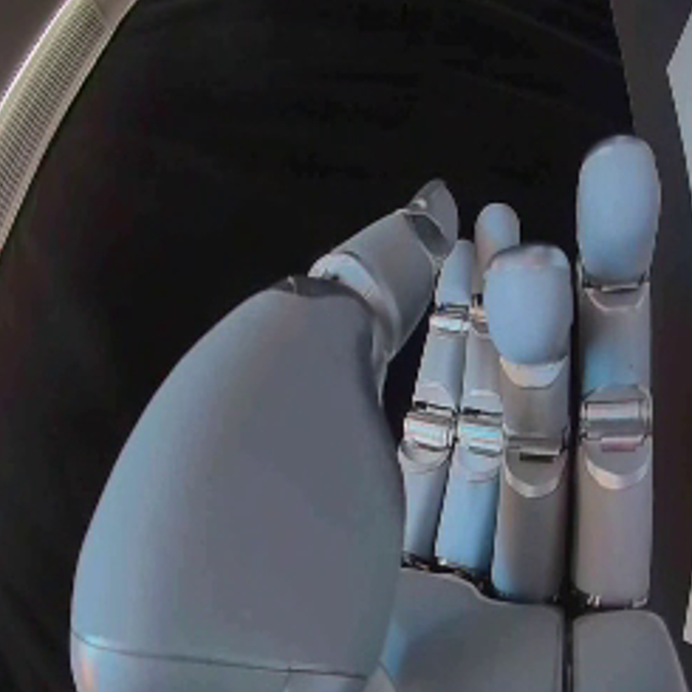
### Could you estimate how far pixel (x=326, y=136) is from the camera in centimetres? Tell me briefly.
About 76.4 centimetres from the camera.

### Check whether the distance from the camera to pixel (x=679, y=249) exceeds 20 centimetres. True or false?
true

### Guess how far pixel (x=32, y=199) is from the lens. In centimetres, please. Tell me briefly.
95.3 centimetres from the camera.

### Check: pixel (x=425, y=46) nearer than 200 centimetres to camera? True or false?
true

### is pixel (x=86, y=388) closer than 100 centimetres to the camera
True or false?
true

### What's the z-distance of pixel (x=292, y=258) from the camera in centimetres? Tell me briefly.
71.2 centimetres.

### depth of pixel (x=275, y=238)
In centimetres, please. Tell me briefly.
Around 72.9 centimetres.

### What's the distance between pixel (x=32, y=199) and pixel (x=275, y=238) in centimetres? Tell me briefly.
91.3 centimetres

